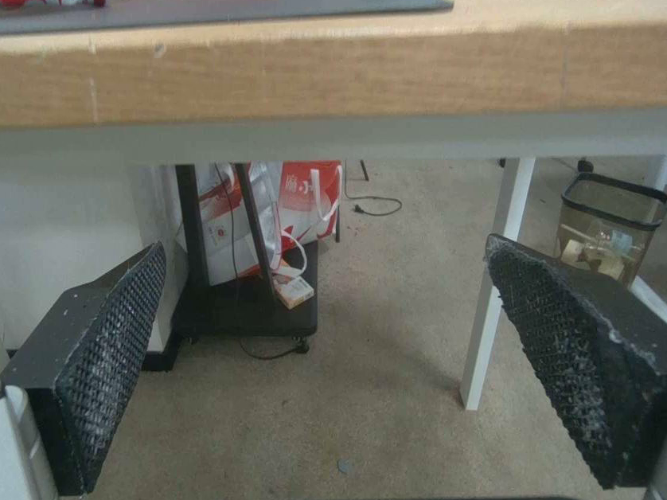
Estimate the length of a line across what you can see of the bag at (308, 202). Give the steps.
True size ≈ 20.3 cm
Edge pixels: (278, 202), (339, 202)
Size in pixels = 339 - 278 = 61 px
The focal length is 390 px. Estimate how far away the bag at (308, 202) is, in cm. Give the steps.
Depth = focal length × true size / size in pixels = 390 × 20.3 / 61 = 129.8 cm
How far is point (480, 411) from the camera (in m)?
0.98
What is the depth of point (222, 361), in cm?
111.6
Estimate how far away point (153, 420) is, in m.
0.99
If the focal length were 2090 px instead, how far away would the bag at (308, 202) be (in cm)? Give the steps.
Depth = focal length × true size / size in pixels = 2090 × 20.3 / 61 = 695.5 cm
